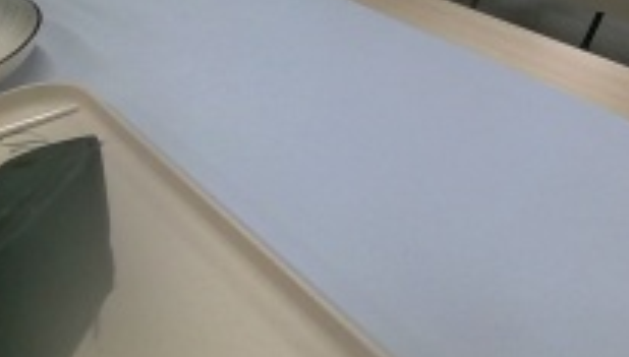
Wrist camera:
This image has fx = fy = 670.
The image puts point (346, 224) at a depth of 331 mm.
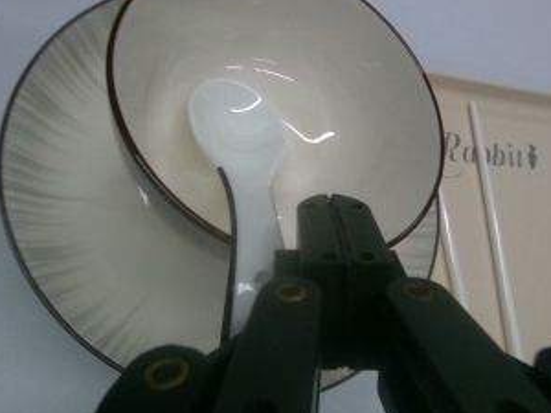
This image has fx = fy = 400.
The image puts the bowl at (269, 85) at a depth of 170 mm.
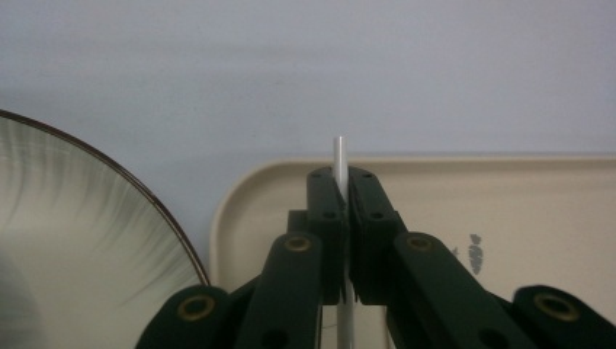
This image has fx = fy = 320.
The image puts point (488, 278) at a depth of 154 mm.
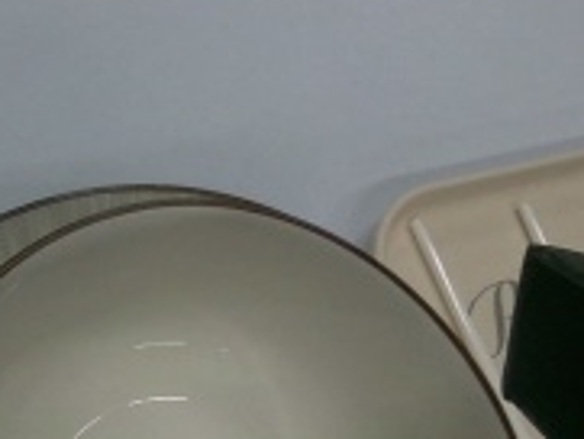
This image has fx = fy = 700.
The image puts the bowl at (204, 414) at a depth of 191 mm.
